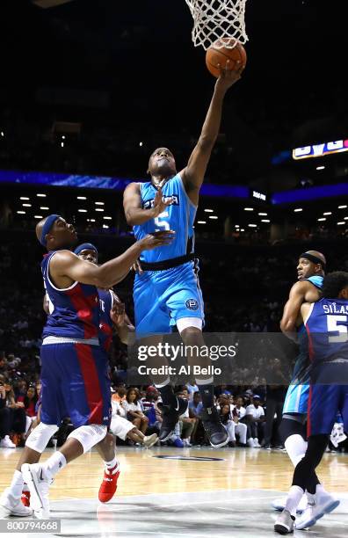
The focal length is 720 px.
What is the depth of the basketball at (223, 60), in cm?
508.6
